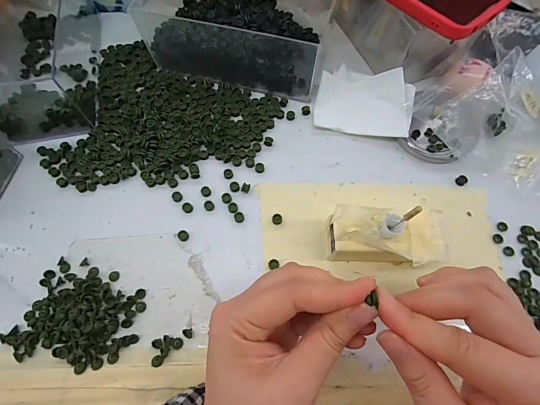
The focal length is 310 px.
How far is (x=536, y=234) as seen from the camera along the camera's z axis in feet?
0.85

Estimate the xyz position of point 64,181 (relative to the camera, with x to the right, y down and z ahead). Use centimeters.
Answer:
(-18.8, -1.9, 28.4)

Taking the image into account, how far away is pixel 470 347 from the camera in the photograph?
0.462 ft

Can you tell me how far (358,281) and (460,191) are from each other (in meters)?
0.18

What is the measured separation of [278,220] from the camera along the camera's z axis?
26.8 centimetres

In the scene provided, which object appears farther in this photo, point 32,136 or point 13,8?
point 13,8

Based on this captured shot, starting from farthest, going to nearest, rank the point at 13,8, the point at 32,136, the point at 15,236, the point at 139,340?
the point at 13,8 → the point at 32,136 → the point at 15,236 → the point at 139,340

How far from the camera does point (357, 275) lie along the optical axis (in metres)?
0.25

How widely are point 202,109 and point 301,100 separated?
102mm

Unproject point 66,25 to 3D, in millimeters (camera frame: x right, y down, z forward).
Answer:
(-236, -206, 360)

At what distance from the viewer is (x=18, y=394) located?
0.21 metres

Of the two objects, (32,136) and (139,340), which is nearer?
(139,340)

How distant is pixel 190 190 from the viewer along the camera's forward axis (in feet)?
0.92

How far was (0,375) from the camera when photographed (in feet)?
0.72

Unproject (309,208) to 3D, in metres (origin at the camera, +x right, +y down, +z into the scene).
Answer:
(0.035, 0.006, 0.274)

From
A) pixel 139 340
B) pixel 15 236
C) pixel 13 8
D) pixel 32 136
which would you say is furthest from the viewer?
pixel 13 8

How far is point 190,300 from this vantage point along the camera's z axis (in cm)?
24.5

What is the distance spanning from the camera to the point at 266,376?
6.00 inches

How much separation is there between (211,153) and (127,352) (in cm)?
17.8

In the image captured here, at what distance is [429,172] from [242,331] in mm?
226

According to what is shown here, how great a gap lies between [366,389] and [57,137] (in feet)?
1.14

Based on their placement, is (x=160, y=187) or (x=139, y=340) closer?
(x=139, y=340)

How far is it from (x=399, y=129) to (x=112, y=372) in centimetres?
30.9
